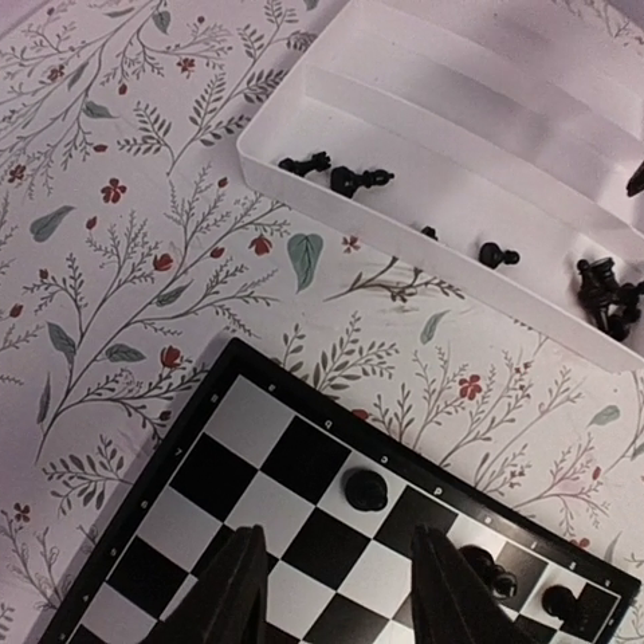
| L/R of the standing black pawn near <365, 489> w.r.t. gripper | right |
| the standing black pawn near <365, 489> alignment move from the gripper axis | right by 1 cm and down by 7 cm |
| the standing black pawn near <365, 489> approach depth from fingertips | 9 cm |
